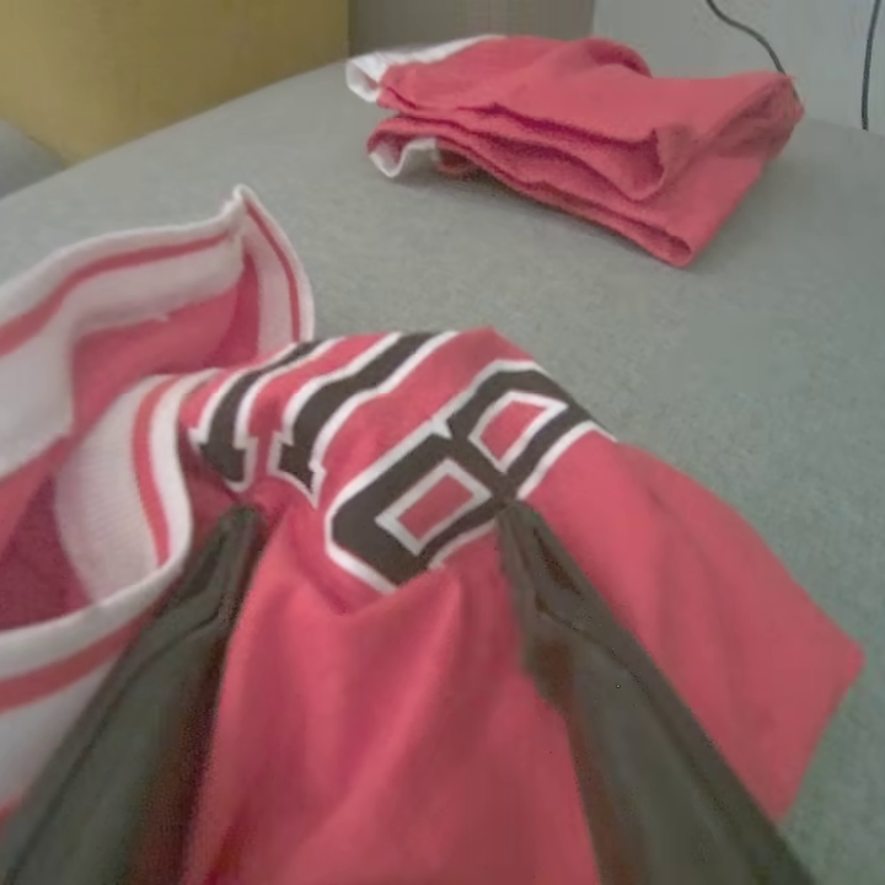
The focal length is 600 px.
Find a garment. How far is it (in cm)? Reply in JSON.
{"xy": [636, 149], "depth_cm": 22.5}
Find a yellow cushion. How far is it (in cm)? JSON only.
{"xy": [89, 69], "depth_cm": 46.0}
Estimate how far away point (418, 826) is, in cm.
7.2
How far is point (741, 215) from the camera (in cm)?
27.3
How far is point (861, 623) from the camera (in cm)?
15.2
